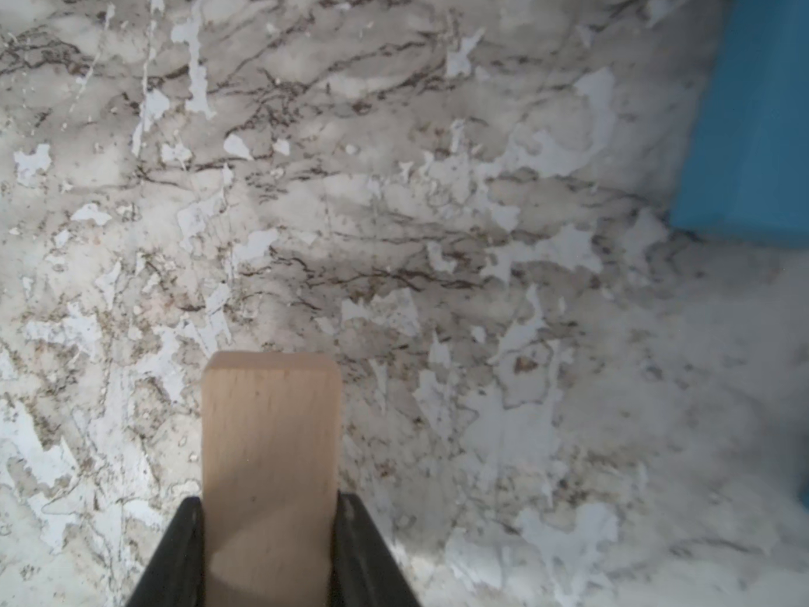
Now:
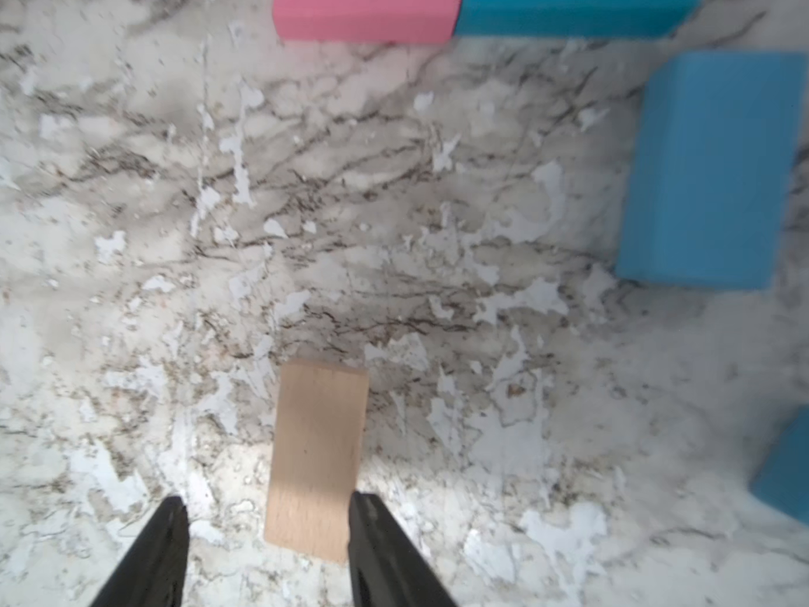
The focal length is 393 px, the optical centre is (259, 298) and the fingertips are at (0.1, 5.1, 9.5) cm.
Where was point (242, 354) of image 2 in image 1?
[191, 306]
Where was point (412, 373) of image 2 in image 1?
[398, 338]
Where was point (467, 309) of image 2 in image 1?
[474, 260]
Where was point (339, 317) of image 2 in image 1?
[313, 265]
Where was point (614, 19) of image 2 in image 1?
out of view
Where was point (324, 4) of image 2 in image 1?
out of view
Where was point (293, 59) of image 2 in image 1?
out of view
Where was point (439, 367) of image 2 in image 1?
[433, 333]
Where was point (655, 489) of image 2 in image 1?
[684, 491]
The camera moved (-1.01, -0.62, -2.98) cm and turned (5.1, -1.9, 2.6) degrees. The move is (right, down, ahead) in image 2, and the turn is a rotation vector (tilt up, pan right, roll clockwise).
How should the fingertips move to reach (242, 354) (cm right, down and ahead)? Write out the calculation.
Same point in image 1: (191, 306)
Lens distortion: small
With the camera's turn undone = (191, 306) rotated by (-5.1, 1.9, -2.6) degrees = (205, 344)
Disparity in x = 205 − 242 = -37 px
Pixels from centre = 205 − 259 = -54 px
Depth = (focal length × move right − pixels from centre × move ahead) ÷ disparity = (393 × (-1.01) − (-54) × (-2.98)) ÷ (-37) = (-396.93 − 160.92) ÷ (-37) = -557.85 ÷ (-37) = 15.1 cm
Right of the camera ≈ -0.7 cm
Down from the camera ≈ 2.0 cm
Offset = (right, down, depth) − fingertips = (-0.7, 2.0, 15.1) − (0.1, 5.1, 9.5) = (-0.8, -3.1, 5.6) cm
Is that point where the fingertips would close? no
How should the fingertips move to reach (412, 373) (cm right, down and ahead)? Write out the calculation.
Same point in image 1: (398, 338)
Lens distortion: small
With the camera's turn undone = (398, 338) rotated by (-5.1, 1.9, -2.6) degrees = (417, 368)
Disparity in x = 417 − 412 = 5 px, too small to triangulate
Estimated depth ≈ 13.7 cm
Right of the camera ≈ 5.3 cm
Down from the camera ≈ 2.4 cm
Offset = (right, down, depth) − fingertips = (5.3, 2.4, 13.7) − (0.1, 5.1, 9.5) = (5.2, -2.7, 4.2) cm
Is that point where the fingertips would close? no
